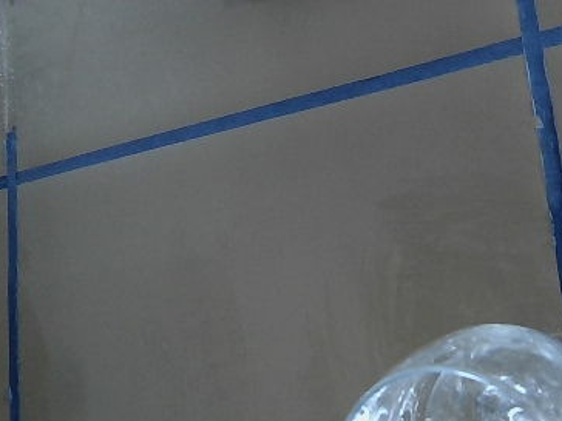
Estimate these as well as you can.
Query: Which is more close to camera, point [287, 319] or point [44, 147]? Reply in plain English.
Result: Comparing point [287, 319] with point [44, 147], the nearer to the camera is point [287, 319].
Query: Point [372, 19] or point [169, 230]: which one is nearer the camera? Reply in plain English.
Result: The nearer to the camera, of point [372, 19] and point [169, 230], is point [372, 19].
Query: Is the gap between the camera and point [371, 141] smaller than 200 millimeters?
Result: No
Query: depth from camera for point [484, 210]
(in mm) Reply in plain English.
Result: Relative to the camera, point [484, 210] sits at a depth of 376 millimeters.
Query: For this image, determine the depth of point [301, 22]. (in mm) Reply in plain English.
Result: Judging by eye, point [301, 22] is 450 millimeters from the camera.
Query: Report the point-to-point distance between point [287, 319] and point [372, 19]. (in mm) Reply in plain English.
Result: The actual distance between point [287, 319] and point [372, 19] is close to 188 millimeters.
